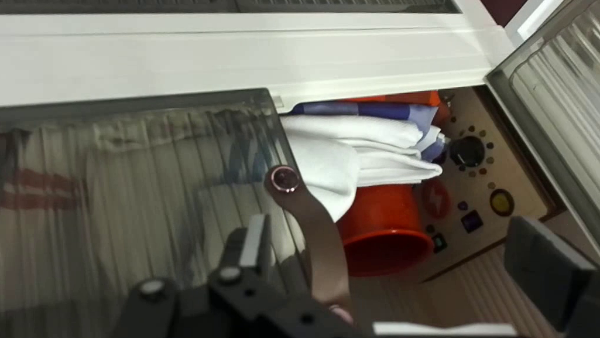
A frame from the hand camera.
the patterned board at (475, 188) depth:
37.1 centimeters
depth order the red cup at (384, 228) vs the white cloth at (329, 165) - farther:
the red cup
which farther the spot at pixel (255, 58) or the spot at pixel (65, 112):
the spot at pixel (255, 58)
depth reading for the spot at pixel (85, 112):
22.6 centimeters
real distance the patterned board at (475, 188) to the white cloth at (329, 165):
16.3 centimeters
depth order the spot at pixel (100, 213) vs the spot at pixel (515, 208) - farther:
the spot at pixel (515, 208)
